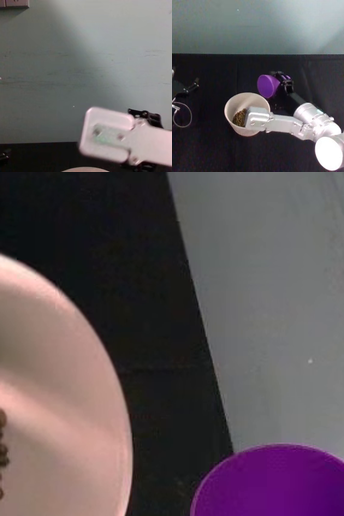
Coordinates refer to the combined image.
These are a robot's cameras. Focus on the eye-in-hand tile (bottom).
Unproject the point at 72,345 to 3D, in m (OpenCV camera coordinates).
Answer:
(-0.046, 0.001, 0.235)

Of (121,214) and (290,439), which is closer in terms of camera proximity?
(121,214)

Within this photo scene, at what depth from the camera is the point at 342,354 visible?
74.0 cm

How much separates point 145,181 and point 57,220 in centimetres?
17.5

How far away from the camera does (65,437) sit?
0.241 metres

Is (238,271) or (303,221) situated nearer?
(303,221)

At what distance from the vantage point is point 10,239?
0.322 m

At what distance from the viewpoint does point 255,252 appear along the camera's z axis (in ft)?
2.700

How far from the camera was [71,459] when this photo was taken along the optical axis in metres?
0.236

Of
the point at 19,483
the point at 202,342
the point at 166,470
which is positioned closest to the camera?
the point at 19,483

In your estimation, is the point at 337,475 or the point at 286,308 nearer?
the point at 337,475

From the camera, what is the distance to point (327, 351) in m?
0.753

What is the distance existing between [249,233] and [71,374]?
25.71 inches

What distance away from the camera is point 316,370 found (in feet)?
2.495

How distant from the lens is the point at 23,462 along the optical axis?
245 mm

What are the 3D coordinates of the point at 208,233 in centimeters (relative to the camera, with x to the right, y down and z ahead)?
(6.9, -20.1, 87.2)

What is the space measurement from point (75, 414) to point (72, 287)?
0.146 meters

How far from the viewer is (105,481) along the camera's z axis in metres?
0.225

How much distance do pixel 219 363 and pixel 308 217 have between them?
0.975ft

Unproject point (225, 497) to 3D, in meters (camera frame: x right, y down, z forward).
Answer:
(0.018, 0.052, 0.157)

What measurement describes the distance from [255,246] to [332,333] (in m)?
0.207

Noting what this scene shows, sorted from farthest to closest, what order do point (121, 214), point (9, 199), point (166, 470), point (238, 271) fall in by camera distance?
1. point (238, 271)
2. point (121, 214)
3. point (166, 470)
4. point (9, 199)

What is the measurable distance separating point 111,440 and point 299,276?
620 mm
